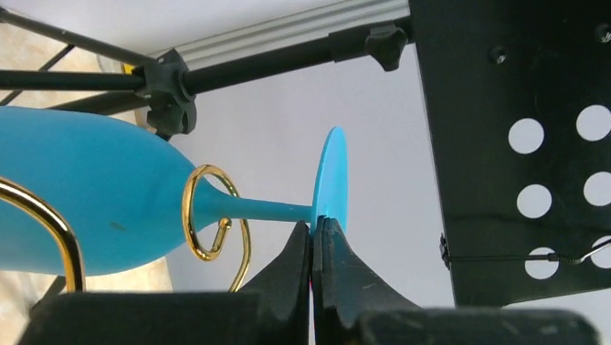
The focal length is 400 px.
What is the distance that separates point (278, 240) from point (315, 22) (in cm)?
40.9

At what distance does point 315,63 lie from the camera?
29.5 cm

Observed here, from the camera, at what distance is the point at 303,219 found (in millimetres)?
143

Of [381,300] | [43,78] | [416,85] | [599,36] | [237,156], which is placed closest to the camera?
[381,300]

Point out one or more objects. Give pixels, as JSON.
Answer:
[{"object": "glass", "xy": [62, 193]}]

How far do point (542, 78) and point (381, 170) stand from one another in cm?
48.2

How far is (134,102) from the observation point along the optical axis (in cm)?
31.3

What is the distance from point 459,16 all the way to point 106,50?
0.996 feet

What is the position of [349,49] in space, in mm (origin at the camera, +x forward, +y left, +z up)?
(281, -31, 87)

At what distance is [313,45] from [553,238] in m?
0.211

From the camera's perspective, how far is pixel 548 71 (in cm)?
23.9

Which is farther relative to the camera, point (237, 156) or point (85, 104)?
point (237, 156)

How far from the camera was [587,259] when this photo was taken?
0.253 meters

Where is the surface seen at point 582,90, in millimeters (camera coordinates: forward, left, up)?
(239, -174, 51)

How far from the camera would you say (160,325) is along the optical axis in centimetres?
3.3

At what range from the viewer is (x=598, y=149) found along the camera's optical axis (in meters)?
0.243

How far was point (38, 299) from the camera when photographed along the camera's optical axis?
454 mm

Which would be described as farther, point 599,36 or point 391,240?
point 391,240
